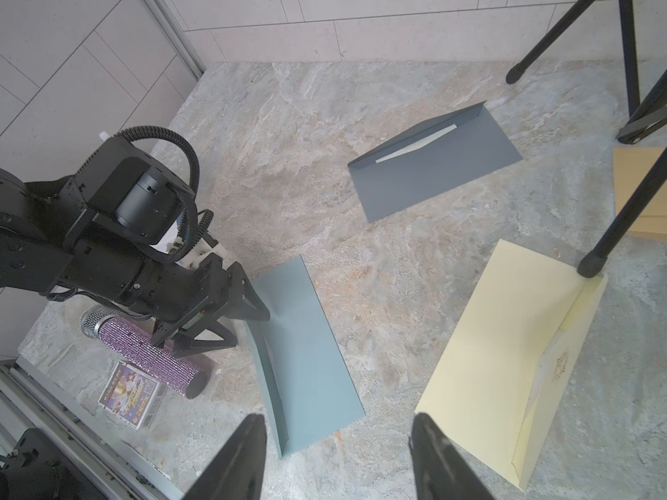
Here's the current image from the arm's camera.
Between the teal envelope located at 303,346 and the cream envelope located at 506,346, the distance is 9.4 inches.
Between the spot at pixel 230,449 and the spot at pixel 433,357, the distance is 11.5 inches.
Between the spot at pixel 485,260 and the spot at pixel 55,121, the distance is 30.4 inches.
Between the spot at pixel 634,300 and the spot at pixel 103,240, the distance is 20.0 inches.
Between the teal envelope located at 303,346 and the cream envelope located at 506,346, the more distant from the lens is the teal envelope.
The camera's distance to the spot at pixel 485,260 comes out to 13.6 inches.
